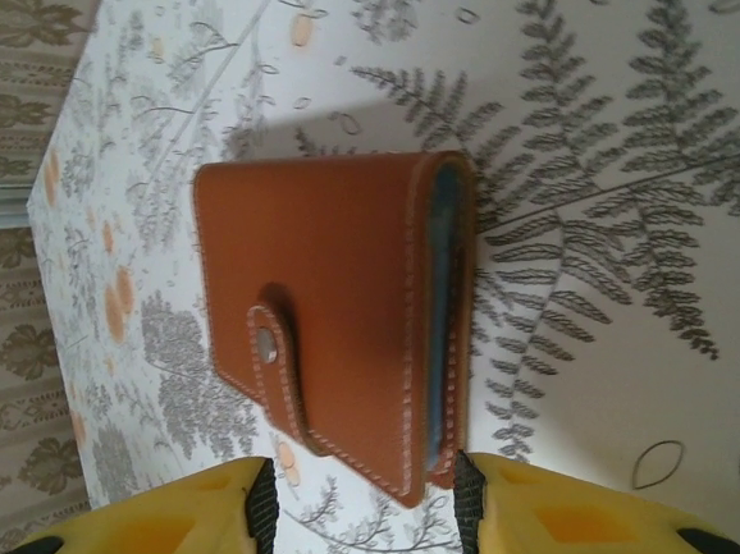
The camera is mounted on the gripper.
Please determine how far apart pixel (190, 271) and pixel (219, 77) are.
A. 139 millimetres B. 87 millimetres
Answer:
B
Please determine how far apart pixel (126, 419) and pixel (36, 210) are.
A. 156 millimetres B. 502 millimetres C. 903 millimetres D. 280 millimetres
Answer:
D
Please determine how far apart pixel (71, 193) and pixel (666, 225) are.
A. 248 millimetres B. 405 millimetres
Answer:
B
